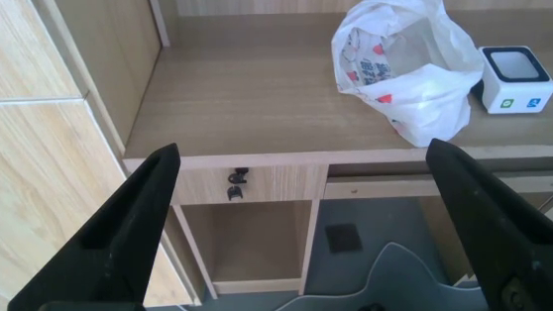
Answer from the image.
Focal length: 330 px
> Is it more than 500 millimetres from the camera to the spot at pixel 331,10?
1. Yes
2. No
1
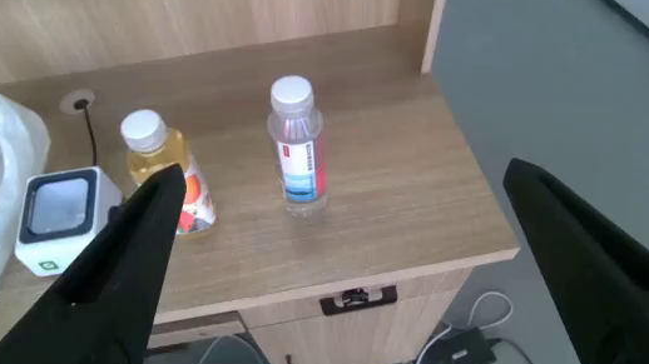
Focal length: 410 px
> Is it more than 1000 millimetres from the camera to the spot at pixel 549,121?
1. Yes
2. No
1
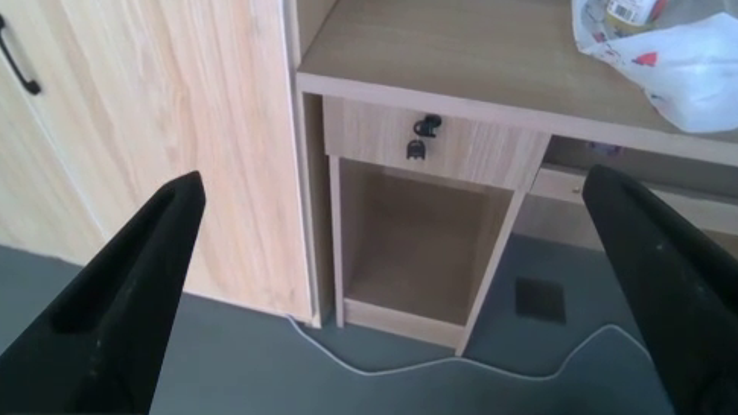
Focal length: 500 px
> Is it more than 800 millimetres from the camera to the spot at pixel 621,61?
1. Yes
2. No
2
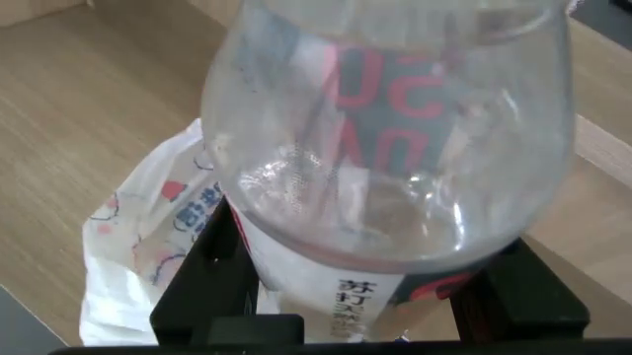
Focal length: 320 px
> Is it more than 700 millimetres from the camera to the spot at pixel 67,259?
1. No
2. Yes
1
